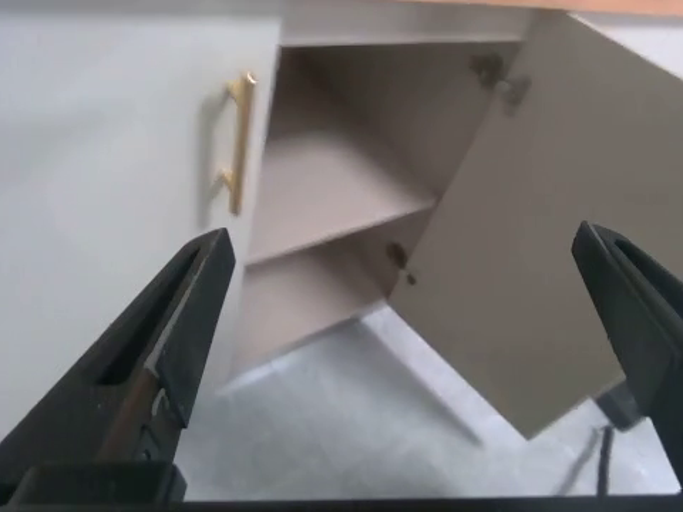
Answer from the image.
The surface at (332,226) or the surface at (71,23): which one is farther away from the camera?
The surface at (332,226).
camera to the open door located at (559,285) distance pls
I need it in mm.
Around 676 millimetres.
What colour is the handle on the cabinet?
The handle is gold.
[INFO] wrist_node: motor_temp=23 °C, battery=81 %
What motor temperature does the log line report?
23 °C
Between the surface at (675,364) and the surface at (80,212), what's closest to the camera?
The surface at (675,364).
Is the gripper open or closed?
Open
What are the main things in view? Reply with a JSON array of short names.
["cabinet", "cabinet doors", "handle", "shelf", "hinges", "floor", "gripper fingers", "cable"]
